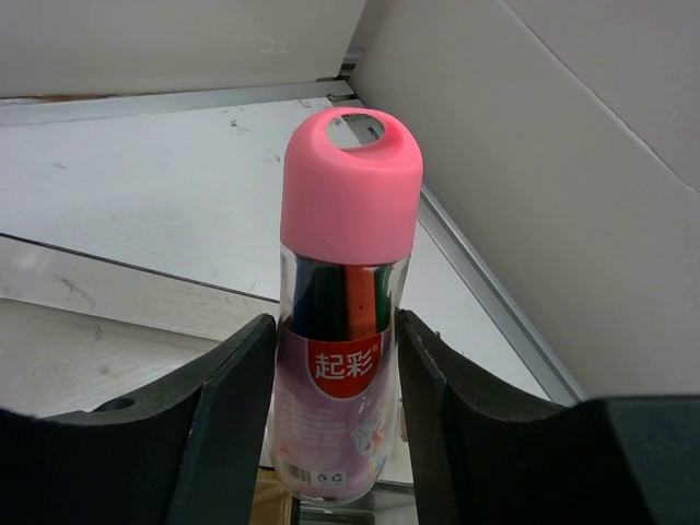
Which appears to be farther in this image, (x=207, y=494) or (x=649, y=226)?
(x=649, y=226)

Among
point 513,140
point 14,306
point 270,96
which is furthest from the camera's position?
point 270,96

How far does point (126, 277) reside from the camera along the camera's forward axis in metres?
0.241

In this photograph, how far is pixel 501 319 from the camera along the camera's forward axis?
0.380m

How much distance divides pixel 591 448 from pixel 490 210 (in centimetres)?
40.5

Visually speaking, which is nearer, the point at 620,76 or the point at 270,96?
the point at 620,76

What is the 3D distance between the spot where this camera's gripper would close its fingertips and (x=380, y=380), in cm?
2.5

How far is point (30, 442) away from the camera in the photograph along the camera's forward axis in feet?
0.133

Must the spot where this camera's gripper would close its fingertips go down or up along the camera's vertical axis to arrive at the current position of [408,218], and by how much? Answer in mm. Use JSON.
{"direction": "up", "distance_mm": 33}

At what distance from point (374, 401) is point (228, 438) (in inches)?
2.35

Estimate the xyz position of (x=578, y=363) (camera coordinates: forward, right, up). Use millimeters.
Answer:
(403, 212, -92)

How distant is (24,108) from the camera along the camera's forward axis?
0.297 m

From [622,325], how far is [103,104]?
455mm

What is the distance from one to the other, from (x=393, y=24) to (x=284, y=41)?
112 mm

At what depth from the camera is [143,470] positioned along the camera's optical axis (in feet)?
0.183

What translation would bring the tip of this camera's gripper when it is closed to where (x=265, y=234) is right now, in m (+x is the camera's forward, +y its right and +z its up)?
(0.163, -0.057, 0.042)

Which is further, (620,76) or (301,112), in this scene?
(301,112)

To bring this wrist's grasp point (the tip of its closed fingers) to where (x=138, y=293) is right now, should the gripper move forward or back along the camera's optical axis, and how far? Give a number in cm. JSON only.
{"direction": "forward", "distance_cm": 8.9}

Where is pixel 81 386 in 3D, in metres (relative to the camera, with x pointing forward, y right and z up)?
(0.207, -0.131, -0.059)

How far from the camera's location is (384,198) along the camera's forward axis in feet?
0.379

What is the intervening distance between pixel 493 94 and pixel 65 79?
341 millimetres

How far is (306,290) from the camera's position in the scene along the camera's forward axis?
12.4cm

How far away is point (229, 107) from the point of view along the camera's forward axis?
0.372m

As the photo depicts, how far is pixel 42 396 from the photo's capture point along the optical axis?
199mm

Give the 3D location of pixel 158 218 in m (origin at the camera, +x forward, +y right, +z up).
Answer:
(0.284, -0.128, 0.031)

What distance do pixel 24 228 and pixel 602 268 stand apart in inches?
16.28

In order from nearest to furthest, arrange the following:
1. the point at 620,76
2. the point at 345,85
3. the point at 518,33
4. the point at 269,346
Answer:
the point at 269,346, the point at 620,76, the point at 518,33, the point at 345,85
